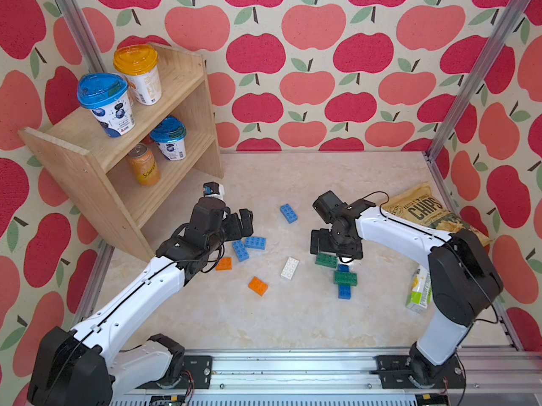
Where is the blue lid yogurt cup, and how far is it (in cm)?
(107, 94), 59.7 cm
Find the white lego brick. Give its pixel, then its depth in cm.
(288, 271), 90.4 cm
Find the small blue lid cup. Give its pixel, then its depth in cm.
(169, 134), 85.1 cm
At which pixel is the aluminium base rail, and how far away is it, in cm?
(321, 383), 74.8 cm
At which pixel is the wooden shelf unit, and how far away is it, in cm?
(130, 185), 85.8 cm
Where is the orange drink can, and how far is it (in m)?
(144, 166), 0.799 m
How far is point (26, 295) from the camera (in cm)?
70.2
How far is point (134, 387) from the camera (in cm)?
55.4
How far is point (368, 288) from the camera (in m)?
0.90
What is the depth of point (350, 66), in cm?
100.5
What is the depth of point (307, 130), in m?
1.20
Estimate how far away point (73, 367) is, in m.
0.45
